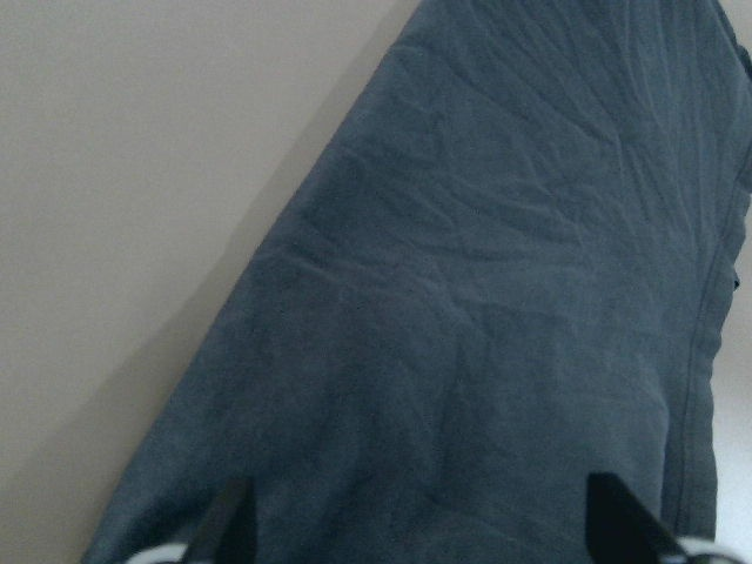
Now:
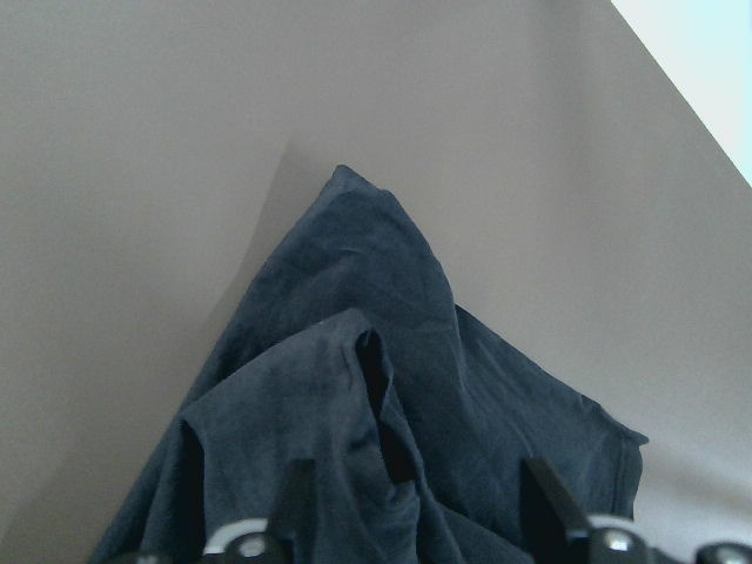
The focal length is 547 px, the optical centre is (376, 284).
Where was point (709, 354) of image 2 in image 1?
out of view
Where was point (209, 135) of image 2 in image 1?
out of view
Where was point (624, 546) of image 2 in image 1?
on the gripper
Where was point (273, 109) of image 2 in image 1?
out of view
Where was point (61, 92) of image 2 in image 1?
out of view
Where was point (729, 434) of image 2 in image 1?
out of view
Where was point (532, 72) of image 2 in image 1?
out of view
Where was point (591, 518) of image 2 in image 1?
on the gripper
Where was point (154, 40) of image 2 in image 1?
out of view
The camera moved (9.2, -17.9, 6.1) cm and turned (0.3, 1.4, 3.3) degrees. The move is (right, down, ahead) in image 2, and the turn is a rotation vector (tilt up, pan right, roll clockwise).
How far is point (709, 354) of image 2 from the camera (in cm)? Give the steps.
Match in image 1: out of view, so can't triangulate
Depth ≈ 52.3 cm
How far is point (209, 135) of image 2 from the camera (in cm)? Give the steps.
Match in image 1: out of view, so can't triangulate
Depth ≈ 24.7 cm
